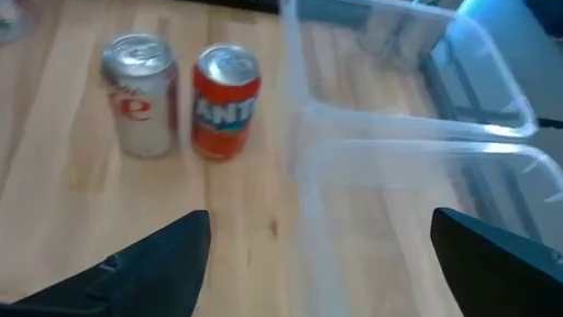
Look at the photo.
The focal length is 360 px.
What is the depth value of pixel [424, 296]? I need it in inches.
15.0in.
Work out how far pixel [159, 208] is from the camera's viewpoint. I need it in inches.
14.6in or so.
Judging from the image, how far is pixel [424, 296] from pixel [222, 13]? I need it in inches.
roughly 19.1in
